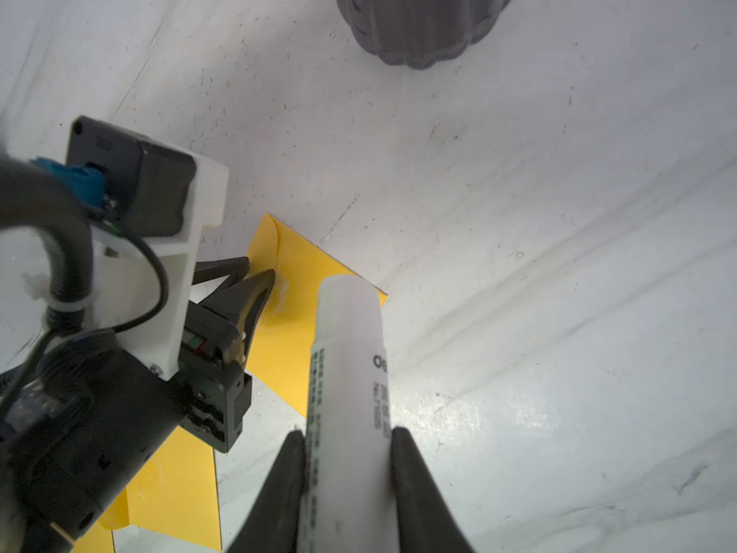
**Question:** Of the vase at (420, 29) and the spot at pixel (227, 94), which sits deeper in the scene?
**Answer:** Looks like the spot at pixel (227, 94).

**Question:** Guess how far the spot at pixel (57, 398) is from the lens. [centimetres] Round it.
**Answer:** The depth is 11 centimetres.

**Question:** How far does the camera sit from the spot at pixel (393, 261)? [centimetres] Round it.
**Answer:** 21 centimetres, roughly.

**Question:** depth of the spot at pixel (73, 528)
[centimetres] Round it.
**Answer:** Its depth is about 11 centimetres.

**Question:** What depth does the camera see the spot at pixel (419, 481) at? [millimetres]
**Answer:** Depth: 68 millimetres.

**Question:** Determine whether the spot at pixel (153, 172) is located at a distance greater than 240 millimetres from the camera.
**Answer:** No

